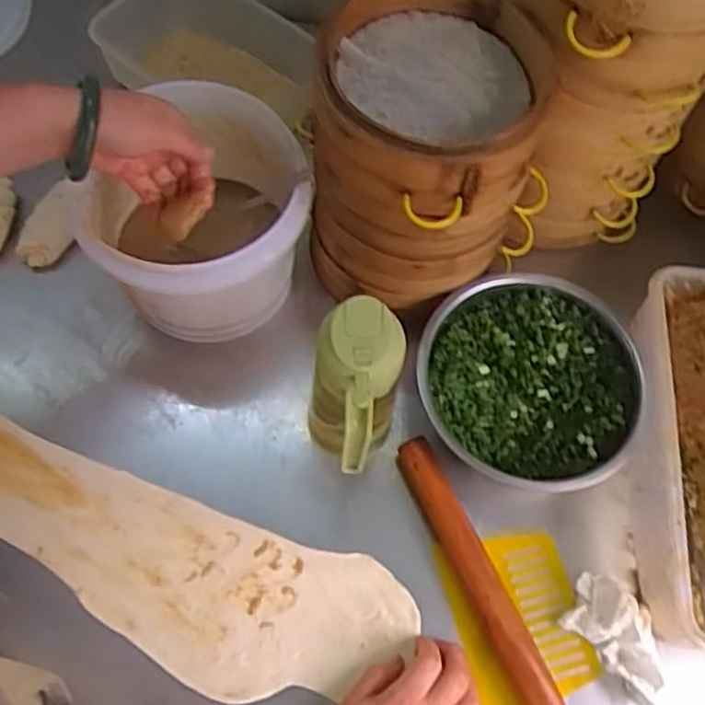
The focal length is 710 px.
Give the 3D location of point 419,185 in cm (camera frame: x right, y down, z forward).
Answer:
(4.7, -11.7, 49.6)

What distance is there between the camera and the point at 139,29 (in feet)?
2.65

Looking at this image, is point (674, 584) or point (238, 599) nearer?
point (674, 584)

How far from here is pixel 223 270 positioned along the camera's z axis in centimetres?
53.6

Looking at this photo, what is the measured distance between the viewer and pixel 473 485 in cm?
65.4

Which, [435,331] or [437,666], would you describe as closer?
[437,666]

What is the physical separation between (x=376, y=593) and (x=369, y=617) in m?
0.02

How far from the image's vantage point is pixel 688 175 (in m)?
0.72

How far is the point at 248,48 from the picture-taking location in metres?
0.79

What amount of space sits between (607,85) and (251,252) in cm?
29.5

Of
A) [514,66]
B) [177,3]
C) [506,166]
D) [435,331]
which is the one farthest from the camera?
[177,3]

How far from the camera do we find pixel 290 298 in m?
0.69

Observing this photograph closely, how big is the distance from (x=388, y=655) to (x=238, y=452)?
214 mm

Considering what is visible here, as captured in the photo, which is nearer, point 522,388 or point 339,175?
point 339,175

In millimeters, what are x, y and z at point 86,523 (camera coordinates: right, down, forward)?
(-223, 143, 591)

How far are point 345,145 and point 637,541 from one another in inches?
16.44

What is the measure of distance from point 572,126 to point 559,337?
18.3cm

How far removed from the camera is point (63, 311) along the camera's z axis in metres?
0.66

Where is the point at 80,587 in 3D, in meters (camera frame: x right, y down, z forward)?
(-0.222, 0.192, 0.576)

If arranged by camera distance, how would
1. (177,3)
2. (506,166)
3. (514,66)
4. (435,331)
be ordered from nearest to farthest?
(506,166)
(514,66)
(435,331)
(177,3)

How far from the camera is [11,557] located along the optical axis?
0.58 meters

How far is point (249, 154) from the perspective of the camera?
64.6 cm

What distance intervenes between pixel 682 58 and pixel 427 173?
0.20 meters
